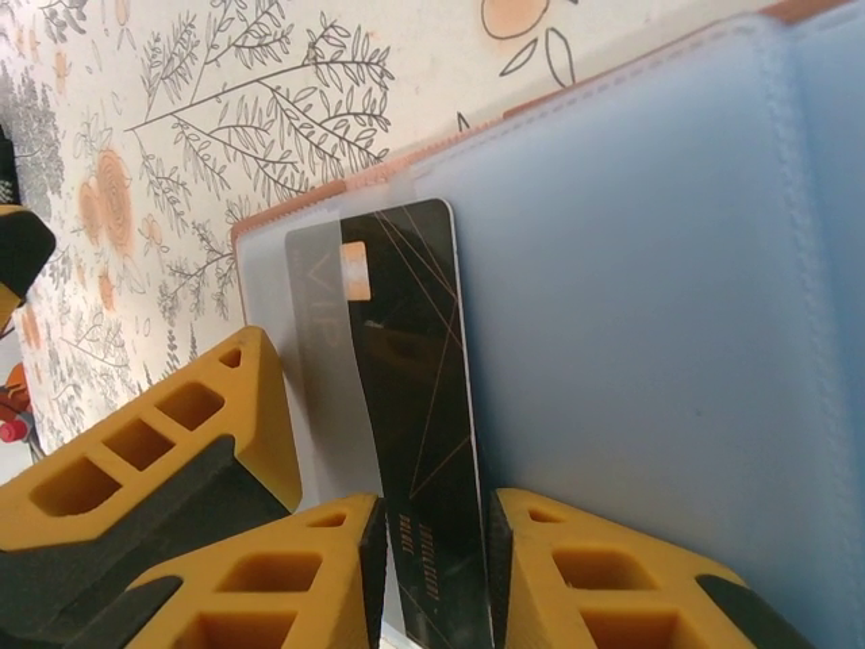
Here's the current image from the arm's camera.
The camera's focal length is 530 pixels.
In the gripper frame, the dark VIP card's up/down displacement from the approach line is 37 millimeters up.
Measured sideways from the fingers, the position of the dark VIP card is 8 millimeters left.
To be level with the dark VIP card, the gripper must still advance 26 millimeters.
